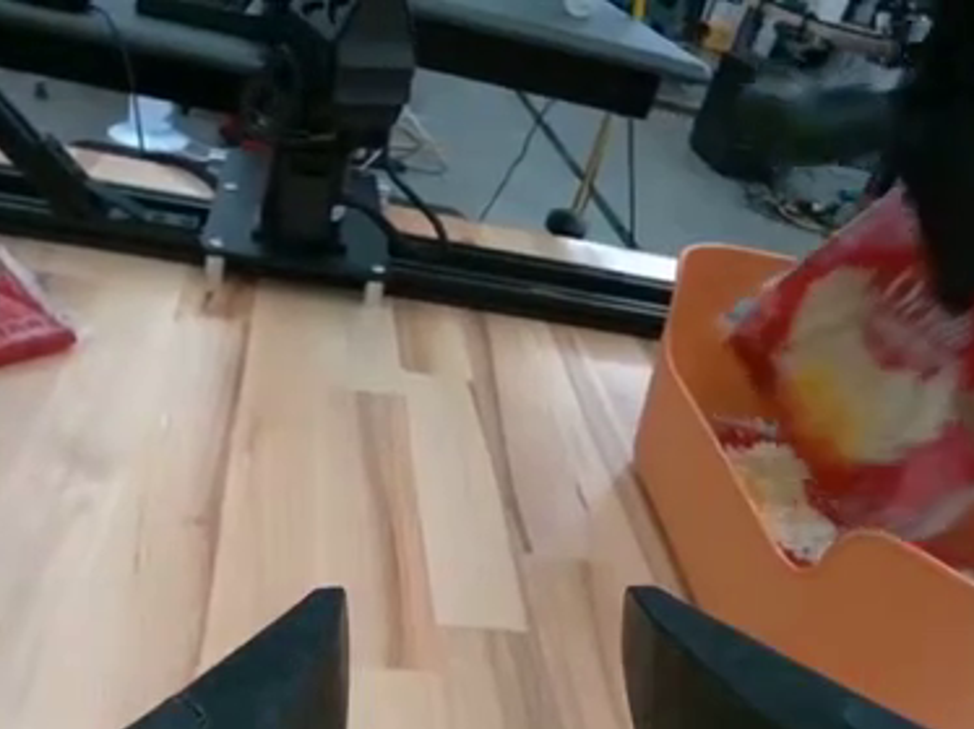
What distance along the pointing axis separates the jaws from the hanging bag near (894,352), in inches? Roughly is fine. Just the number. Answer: 11
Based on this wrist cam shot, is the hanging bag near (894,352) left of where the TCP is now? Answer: no
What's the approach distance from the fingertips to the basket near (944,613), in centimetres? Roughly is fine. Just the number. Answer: 13
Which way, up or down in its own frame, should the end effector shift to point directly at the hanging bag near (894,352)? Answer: down
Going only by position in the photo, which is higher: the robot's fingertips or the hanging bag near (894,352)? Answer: the hanging bag near (894,352)
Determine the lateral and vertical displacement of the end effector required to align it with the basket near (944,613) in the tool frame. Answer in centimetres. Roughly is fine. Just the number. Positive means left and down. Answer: -15, 8
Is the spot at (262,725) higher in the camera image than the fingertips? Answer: no
